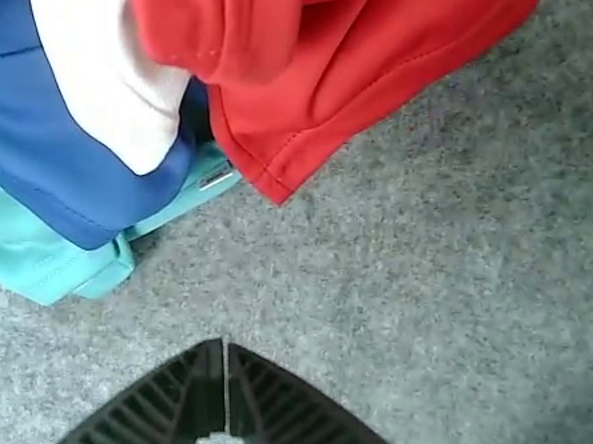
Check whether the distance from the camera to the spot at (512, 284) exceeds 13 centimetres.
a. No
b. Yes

b.

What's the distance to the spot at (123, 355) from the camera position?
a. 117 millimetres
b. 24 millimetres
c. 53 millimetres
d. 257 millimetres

d.

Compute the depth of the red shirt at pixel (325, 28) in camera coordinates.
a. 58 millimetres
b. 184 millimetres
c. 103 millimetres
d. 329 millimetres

b.

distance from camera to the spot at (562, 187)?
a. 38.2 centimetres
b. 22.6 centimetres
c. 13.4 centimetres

b.

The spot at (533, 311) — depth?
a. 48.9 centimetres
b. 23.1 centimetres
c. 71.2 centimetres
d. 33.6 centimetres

b.

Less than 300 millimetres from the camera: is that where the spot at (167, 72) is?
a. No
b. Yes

b.

